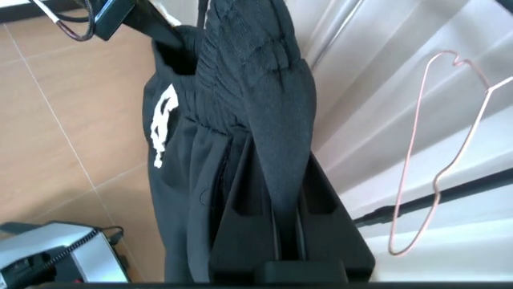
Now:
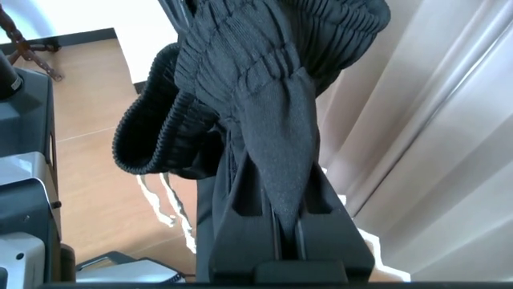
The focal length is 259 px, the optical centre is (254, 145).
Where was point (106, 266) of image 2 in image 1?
[1, 240]
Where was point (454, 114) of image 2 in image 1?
[336, 59]
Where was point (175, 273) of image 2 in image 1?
[90, 229]
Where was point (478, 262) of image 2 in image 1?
[348, 174]
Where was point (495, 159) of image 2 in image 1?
[362, 97]
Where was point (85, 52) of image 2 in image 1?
out of view
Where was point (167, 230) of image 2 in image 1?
[74, 187]
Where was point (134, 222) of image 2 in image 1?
[28, 186]
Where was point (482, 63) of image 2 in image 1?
[356, 14]
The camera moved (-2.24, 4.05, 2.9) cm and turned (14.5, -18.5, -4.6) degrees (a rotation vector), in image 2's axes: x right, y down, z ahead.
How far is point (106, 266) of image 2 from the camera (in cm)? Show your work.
Same point in image 1: (1, 240)
Lens distortion: small
Corrected for the turn = (1, 240) rotated by (-14.5, 18.5, 4.6) degrees = (104, 275)
Disparity in y = 275 - 266 = 9 px, too small to triangulate
Depth ≈ 92.4 cm
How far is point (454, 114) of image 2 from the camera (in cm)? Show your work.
Same point in image 1: (336, 59)
Lens distortion: small
Corrected for the turn = (336, 59) rotated by (-14.5, 18.5, 4.6) degrees = (440, 130)
Disparity in y = 130 - 114 = 16 px
Pixels from centre = 130 - 145 = -15 px
Depth = (focal length · move down - pixels from centre · move ahead) / disparity = (259 · 4.05 - (-15) · 2.9) / 16 = (1048.95 - (-43.5)) / 16 = 1092.45 / 16 = 68.3 cm
